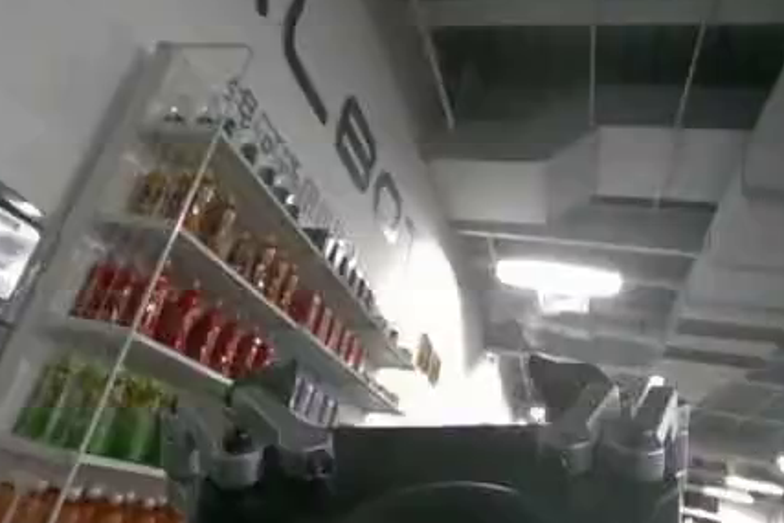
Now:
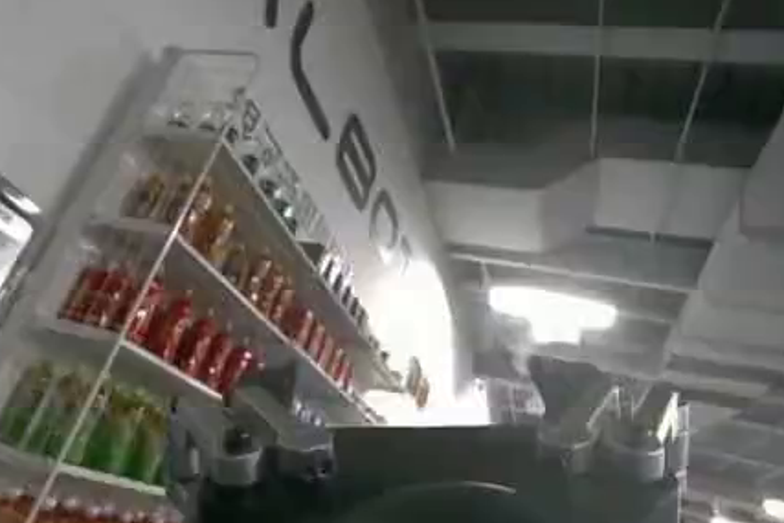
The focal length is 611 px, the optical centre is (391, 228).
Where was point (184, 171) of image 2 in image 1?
[184, 165]
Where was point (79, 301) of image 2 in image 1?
[90, 299]
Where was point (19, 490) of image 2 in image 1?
[44, 483]
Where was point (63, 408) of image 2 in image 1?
[81, 401]
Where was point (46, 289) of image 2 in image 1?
[58, 287]
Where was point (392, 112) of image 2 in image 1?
[389, 93]
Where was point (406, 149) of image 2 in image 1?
[406, 129]
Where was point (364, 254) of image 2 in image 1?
[368, 235]
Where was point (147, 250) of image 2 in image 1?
[153, 246]
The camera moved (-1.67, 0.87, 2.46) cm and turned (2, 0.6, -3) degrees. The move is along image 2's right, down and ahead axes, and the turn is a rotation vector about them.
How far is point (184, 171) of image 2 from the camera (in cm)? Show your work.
In image 1: (184, 165)
Lens distortion: small
Without the rotation = (184, 165) rotated by (-2, -0.6, 3) degrees = (181, 175)
Parallax in y = 175 − 171 = 4 px, too small to triangulate
Estimated depth ≈ 184.3 cm
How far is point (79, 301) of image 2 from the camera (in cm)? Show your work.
In image 1: (90, 299)
Lens distortion: small
Without the rotation = (90, 299) rotated by (-2, -0.6, 3) degrees = (77, 305)
Parallax in y = 305 − 301 = 4 px, too small to triangulate
Estimated depth ≈ 160.3 cm
